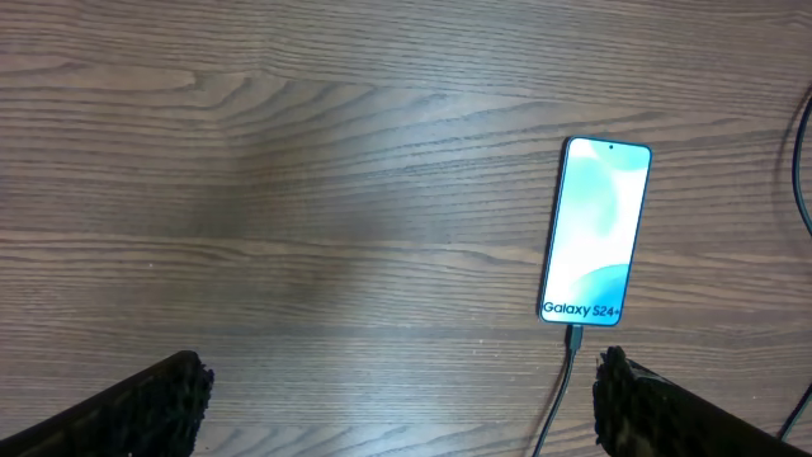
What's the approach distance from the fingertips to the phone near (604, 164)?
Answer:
25.5 centimeters
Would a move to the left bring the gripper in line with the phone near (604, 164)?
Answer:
No
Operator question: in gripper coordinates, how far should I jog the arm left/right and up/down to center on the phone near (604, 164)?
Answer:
Right: 16.2 centimeters, then down: 2.8 centimeters
